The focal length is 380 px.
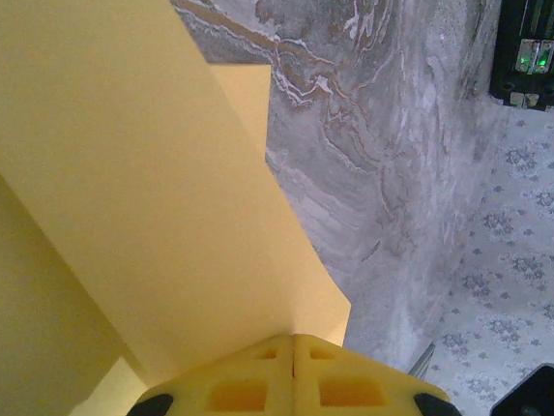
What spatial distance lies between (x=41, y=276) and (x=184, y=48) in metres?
0.046

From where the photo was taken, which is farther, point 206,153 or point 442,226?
point 442,226

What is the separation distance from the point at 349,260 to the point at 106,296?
131 millimetres

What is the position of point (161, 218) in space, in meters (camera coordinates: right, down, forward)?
(-0.022, 0.002, 0.073)

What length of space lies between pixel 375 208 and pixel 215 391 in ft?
0.465

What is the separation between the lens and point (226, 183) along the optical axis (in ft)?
0.258

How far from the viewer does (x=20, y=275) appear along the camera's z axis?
2.47 inches

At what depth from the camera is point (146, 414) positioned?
58 millimetres

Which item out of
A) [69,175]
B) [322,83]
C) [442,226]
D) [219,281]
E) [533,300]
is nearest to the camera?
[69,175]

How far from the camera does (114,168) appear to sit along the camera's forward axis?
6.6cm

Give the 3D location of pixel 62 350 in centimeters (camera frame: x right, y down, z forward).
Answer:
(-4.0, 2.7, 7.1)

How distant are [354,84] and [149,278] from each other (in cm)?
9.8

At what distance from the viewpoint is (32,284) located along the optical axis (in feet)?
0.211

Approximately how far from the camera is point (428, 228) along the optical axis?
1.052ft

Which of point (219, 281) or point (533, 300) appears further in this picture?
point (533, 300)

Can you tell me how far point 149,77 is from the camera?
0.212ft

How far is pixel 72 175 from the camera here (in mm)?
62

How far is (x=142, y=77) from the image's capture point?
0.064m

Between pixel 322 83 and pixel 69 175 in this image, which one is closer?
pixel 69 175

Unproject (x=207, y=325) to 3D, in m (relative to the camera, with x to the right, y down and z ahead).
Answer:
(-0.016, 0.026, 0.085)

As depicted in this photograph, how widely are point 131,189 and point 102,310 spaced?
0.025 metres

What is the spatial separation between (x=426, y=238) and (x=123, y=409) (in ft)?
0.961

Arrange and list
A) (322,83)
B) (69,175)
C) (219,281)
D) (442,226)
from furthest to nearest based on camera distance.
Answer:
(442,226) > (322,83) > (219,281) > (69,175)
